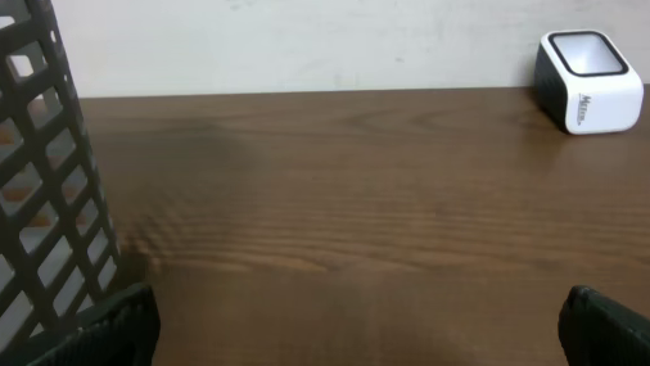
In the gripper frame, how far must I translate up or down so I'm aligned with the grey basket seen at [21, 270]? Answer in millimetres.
Down by 50mm
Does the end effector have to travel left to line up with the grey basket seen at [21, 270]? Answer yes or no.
Yes
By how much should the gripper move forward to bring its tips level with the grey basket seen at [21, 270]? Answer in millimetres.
70mm
